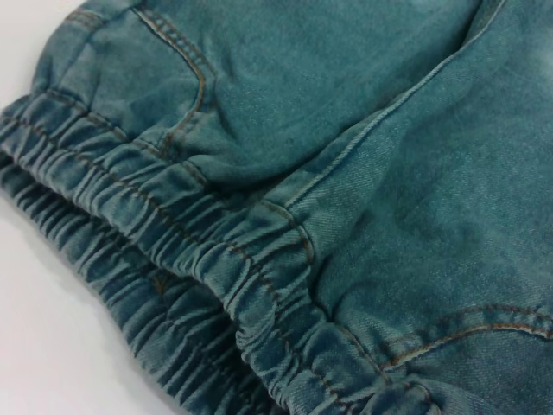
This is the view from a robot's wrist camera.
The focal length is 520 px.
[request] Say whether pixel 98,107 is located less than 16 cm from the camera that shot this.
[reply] no
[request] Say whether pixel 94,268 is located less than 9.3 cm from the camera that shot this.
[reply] no
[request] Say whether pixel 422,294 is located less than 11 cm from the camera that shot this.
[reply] no
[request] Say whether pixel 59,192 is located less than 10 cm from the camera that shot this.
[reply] no
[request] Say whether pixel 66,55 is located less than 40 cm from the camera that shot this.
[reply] yes
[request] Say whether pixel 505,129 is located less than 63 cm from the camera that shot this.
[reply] yes
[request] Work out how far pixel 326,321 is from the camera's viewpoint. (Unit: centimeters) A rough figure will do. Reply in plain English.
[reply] It's about 21 cm away.
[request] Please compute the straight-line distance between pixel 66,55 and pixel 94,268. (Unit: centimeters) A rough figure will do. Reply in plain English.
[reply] Around 12 cm.
